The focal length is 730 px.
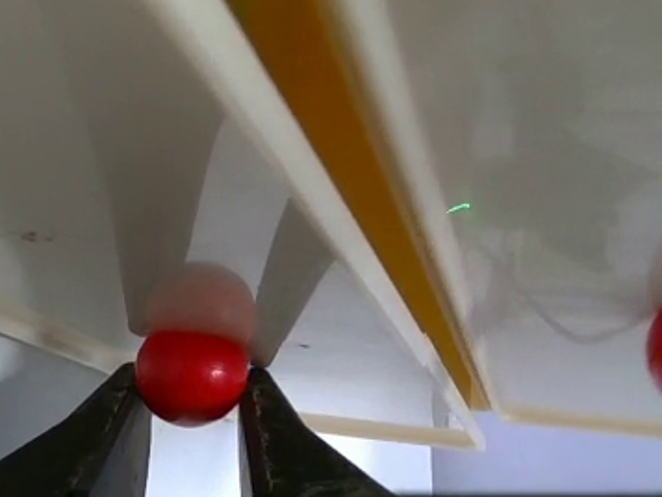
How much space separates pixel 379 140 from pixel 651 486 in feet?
2.304

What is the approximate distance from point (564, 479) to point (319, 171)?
69.8 cm

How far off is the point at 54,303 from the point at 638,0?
0.308 ft

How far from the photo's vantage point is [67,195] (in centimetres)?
7.8

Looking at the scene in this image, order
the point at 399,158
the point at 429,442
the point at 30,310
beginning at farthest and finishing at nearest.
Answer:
the point at 429,442, the point at 30,310, the point at 399,158

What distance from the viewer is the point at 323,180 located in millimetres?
77

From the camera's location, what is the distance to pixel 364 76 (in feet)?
0.213

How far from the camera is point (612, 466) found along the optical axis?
68.5cm

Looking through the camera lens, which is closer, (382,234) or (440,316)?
(382,234)

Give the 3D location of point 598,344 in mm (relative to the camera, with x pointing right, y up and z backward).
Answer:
(45, -17, -132)

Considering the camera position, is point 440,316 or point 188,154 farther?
point 440,316

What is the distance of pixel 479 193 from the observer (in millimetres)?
83

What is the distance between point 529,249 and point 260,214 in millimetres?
36

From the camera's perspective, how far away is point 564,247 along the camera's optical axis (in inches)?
3.70

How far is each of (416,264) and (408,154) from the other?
31mm

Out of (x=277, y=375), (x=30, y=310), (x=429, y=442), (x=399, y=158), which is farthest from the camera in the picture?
(x=429, y=442)

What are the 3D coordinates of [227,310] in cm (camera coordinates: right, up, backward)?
(-1.6, -1.0, -11.2)

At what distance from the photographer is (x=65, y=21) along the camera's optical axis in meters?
0.051

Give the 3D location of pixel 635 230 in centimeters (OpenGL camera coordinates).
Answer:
(3.4, 0.2, -8.8)

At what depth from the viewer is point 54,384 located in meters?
0.145

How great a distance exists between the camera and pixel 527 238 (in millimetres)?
93

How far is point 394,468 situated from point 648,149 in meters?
0.449

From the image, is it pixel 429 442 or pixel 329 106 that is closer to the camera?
pixel 329 106
